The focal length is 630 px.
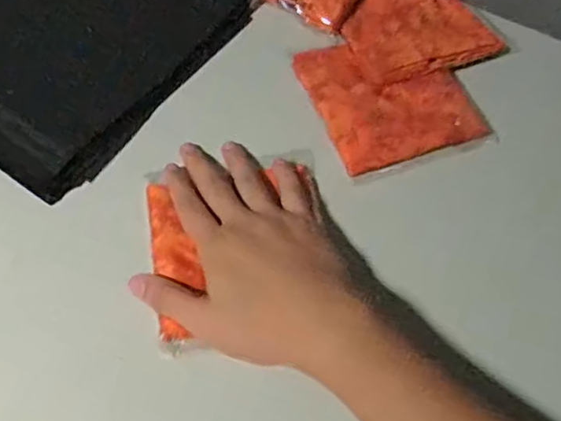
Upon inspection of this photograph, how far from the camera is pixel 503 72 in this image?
0.58 m

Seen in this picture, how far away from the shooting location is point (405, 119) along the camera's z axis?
1.621 ft

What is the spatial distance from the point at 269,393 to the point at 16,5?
14.94 inches

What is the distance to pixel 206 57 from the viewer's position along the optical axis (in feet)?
1.74

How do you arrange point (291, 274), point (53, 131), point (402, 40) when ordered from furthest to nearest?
1. point (402, 40)
2. point (53, 131)
3. point (291, 274)

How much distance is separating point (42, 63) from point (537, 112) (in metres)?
0.42

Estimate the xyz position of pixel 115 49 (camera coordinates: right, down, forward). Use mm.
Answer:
(-133, -129, 499)

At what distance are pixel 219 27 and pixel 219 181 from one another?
158 mm

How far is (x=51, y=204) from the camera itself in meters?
0.44

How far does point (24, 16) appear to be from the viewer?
51.0cm

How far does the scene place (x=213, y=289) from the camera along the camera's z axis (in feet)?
1.26

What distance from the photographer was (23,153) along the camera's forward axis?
45.8 centimetres

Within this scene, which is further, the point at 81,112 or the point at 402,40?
the point at 402,40

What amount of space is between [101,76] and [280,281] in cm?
23.5

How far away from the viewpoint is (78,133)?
463 millimetres

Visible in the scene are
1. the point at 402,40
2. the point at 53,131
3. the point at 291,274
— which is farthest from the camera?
the point at 402,40

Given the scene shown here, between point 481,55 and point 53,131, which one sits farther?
point 481,55

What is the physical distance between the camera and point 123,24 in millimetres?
511

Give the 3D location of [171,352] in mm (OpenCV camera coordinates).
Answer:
(-68, 88, 392)

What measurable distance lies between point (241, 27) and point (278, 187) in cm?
18.7

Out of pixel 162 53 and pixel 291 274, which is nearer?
pixel 291 274

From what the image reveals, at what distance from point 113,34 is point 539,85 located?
0.38m

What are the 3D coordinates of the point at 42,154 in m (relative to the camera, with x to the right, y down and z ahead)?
(-0.176, -0.041, 0.458)
